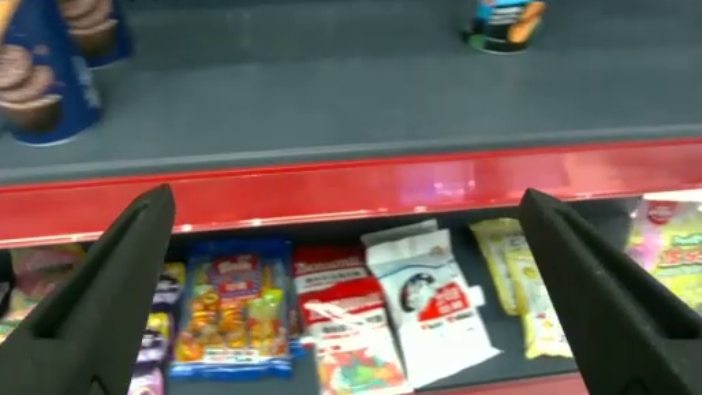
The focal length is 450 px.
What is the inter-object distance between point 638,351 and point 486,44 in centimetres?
40.0

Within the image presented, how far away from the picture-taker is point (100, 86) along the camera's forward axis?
36.2 cm

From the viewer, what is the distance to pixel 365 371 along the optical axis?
606 mm

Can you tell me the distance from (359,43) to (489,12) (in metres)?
0.119

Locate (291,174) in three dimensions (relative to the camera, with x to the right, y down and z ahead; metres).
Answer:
(-0.040, -0.015, 0.296)

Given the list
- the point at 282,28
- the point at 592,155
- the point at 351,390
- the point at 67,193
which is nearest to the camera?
the point at 67,193

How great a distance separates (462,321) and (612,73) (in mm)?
385

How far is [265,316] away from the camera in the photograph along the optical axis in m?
0.634

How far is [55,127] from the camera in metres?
0.293

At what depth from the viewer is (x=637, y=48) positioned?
0.455m

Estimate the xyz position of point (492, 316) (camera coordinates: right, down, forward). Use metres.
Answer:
(0.218, 0.185, 0.702)

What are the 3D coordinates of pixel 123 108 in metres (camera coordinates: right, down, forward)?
(-0.176, -0.069, 0.338)

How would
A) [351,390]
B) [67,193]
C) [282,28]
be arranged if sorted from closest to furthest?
[67,193] → [282,28] → [351,390]

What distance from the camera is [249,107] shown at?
13.66 inches

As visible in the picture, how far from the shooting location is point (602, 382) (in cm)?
9.1

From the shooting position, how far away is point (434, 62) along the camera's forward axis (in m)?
0.419

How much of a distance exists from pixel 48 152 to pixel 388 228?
586 mm

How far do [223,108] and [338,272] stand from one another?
0.414 meters

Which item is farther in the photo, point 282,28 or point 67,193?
point 282,28

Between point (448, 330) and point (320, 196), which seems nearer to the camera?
point (320, 196)

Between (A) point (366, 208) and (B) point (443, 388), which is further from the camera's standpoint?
(B) point (443, 388)

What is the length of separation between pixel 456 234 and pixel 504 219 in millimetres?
93

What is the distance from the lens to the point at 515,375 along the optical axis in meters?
0.636
